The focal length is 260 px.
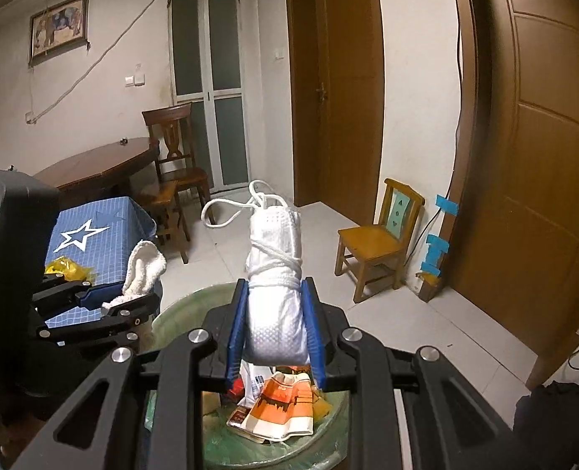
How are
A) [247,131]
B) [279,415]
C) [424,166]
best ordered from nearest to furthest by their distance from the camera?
[279,415], [424,166], [247,131]

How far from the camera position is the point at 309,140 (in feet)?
5.99

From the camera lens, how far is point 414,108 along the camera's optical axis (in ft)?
2.94

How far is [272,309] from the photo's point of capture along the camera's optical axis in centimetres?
10.1

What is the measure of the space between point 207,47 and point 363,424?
2.39m

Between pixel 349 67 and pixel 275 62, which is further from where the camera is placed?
pixel 275 62

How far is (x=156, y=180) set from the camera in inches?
71.66

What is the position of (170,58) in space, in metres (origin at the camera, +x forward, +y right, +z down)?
(1.522, -0.925, -1.397)

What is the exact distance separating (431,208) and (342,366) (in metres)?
1.11

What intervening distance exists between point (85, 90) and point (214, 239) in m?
1.62

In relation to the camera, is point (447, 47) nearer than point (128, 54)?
Yes

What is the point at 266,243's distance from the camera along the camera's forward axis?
121 millimetres

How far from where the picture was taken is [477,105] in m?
0.66

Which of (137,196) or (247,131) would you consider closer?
(137,196)

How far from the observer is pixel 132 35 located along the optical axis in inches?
49.31

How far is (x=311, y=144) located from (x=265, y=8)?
1.29m

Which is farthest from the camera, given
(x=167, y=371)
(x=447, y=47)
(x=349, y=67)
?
(x=349, y=67)

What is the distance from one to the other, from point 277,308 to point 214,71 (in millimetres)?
2301

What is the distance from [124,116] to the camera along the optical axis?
5.104 feet

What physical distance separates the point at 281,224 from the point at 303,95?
180.8 cm

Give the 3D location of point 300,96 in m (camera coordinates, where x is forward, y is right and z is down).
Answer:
(1.633, 0.085, -0.979)

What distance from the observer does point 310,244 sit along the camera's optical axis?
5.213 feet

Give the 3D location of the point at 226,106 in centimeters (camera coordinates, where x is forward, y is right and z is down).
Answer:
(200.2, -54.6, -112.5)
